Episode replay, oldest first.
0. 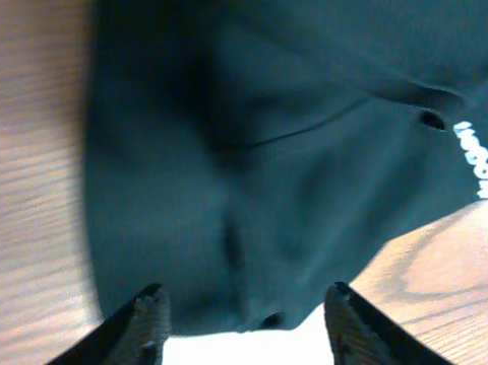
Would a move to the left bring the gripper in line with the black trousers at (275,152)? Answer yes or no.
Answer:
no
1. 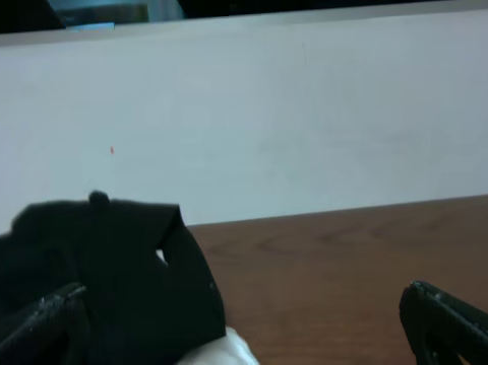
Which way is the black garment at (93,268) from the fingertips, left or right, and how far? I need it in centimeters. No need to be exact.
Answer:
11 cm left or so.
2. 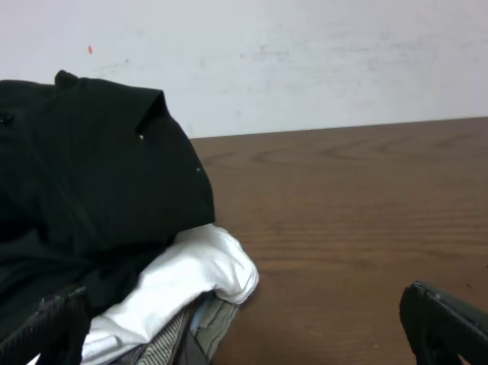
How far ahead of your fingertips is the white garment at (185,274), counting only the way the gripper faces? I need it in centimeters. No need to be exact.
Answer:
It's 11 cm.
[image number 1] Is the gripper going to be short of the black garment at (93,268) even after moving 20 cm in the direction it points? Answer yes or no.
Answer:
no
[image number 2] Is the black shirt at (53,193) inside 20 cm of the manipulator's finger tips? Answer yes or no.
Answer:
yes
